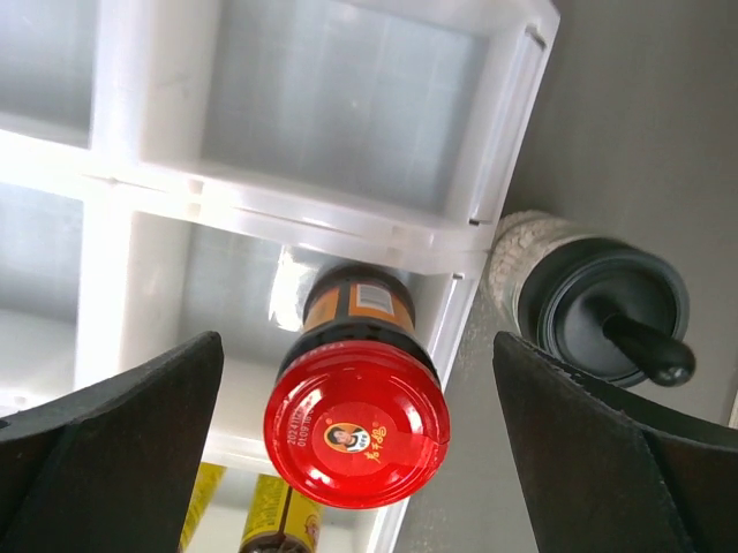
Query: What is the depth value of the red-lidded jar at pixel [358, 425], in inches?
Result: The red-lidded jar sits about 6.1 inches away.
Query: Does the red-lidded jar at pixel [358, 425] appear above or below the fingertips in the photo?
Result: In the photo, the red-lidded jar at pixel [358, 425] is below the fingertips.
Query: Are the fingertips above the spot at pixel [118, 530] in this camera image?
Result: Yes.
